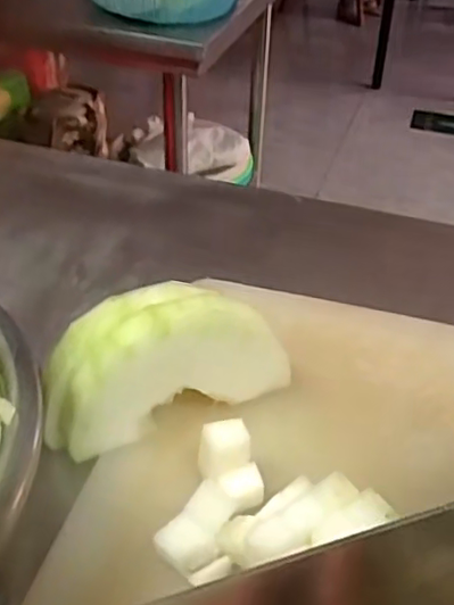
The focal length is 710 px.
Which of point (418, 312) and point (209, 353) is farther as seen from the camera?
point (418, 312)

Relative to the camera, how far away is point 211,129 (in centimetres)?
174.4

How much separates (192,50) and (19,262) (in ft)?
2.196

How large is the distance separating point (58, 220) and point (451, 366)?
41.8 centimetres

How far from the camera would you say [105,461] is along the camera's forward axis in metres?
0.479

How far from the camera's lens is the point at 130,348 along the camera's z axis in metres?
0.437

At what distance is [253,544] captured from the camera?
385 mm

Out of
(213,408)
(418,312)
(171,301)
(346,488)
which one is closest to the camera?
(346,488)

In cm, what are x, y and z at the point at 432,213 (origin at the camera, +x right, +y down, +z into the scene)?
(69.6, -30.4, 234.9)

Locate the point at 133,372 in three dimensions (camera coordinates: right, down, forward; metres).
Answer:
(-0.058, 0.044, 0.449)

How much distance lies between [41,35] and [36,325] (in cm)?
90.6

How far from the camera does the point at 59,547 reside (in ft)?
1.454

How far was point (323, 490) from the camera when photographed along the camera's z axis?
0.402 metres

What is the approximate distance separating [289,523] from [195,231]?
0.383m

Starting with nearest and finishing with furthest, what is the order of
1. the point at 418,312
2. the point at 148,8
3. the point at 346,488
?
the point at 346,488
the point at 418,312
the point at 148,8

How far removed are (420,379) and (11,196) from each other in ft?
1.587

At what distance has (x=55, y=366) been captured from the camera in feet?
1.573

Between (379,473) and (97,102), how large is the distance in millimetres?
1739

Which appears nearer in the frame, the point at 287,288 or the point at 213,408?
the point at 213,408

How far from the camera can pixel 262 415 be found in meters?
0.500

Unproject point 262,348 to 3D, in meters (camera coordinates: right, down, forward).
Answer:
(0.025, 0.031, 0.484)

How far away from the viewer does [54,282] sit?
64.7 centimetres

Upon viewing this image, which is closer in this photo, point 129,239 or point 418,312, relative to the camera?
point 418,312
